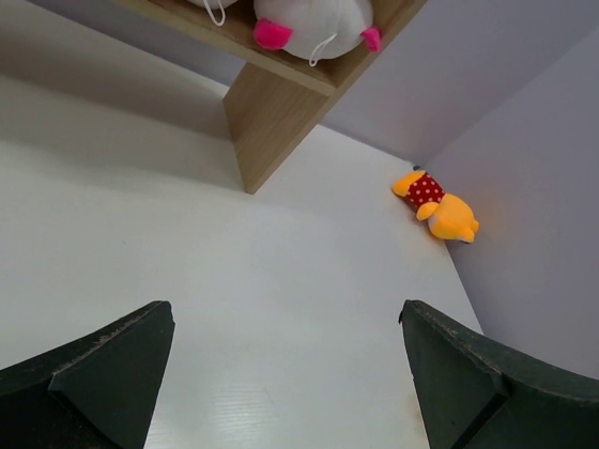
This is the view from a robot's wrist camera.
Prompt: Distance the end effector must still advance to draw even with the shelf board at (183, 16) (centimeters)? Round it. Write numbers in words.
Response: Thirty-two centimetres.

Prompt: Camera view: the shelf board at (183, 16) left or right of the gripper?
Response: Left.

